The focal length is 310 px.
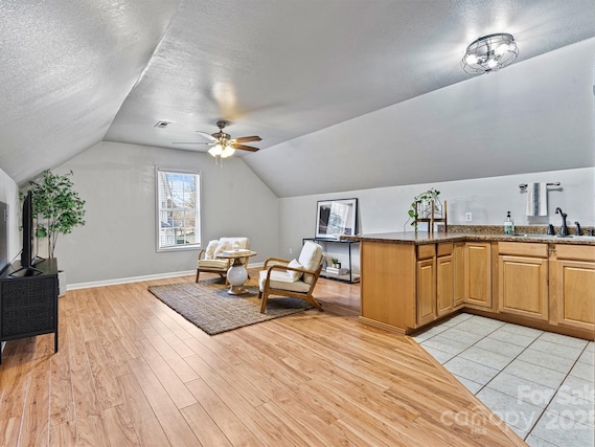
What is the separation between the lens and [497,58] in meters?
2.69

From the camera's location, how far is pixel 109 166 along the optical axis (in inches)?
218

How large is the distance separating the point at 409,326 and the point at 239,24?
298cm

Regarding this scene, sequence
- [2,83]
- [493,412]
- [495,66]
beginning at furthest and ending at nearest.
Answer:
1. [495,66]
2. [493,412]
3. [2,83]

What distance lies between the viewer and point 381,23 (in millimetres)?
2292

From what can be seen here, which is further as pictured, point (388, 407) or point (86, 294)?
point (86, 294)

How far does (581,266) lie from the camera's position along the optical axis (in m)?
2.98

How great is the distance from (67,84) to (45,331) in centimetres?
209

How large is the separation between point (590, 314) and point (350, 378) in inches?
93.8

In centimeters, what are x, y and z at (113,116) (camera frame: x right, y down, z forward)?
(-235, -136, 395)

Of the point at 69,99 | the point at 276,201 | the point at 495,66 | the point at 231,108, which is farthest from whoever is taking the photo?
the point at 276,201

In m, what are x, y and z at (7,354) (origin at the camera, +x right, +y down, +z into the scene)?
(-2.59, 1.17, 2.74)

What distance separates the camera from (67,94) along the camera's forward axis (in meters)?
2.17

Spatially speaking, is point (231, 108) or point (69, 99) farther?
point (231, 108)

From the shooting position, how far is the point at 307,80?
322 cm

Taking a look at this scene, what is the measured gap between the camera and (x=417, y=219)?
4390 mm

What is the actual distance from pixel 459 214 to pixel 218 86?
3.67 meters

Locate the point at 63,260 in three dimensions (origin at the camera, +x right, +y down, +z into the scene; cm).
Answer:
(-390, 61, 513)

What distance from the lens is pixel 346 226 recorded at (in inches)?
245

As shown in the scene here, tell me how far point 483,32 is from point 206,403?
335cm

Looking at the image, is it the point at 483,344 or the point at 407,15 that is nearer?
the point at 407,15

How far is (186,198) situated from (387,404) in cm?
558

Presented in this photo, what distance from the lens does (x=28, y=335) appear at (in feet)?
8.53
